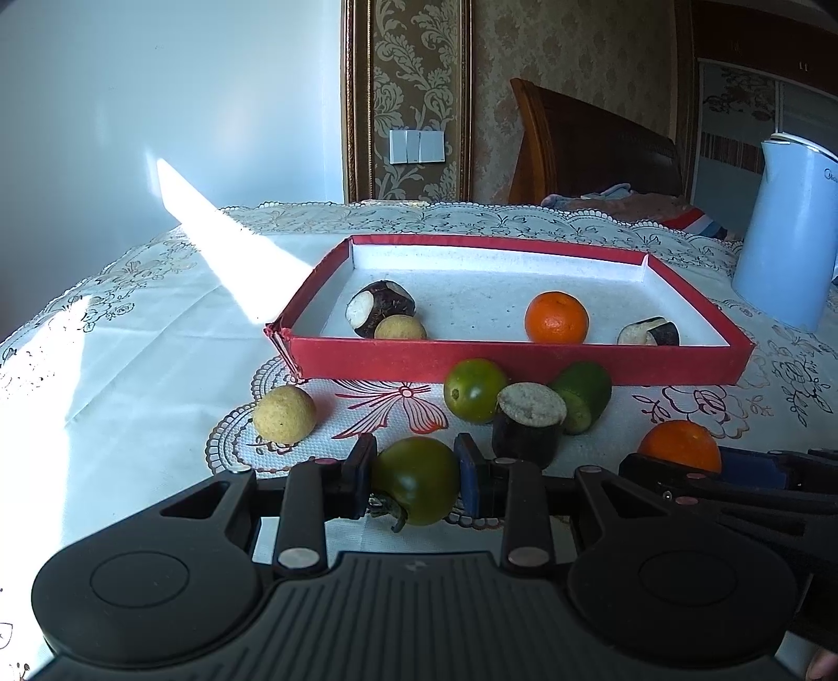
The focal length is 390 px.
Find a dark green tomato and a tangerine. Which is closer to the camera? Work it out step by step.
Dark green tomato: at (416, 480), depth ≈ 12.2 cm
Tangerine: at (556, 317), depth ≈ 23.4 cm
Depths: 12.2 < 23.4
Closer to the camera: dark green tomato
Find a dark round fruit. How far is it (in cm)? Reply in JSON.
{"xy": [381, 308], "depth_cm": 23.7}
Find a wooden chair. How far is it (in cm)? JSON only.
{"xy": [591, 152], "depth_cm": 129.7}
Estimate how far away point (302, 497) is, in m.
0.081
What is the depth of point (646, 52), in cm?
147.2
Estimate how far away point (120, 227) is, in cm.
64.9
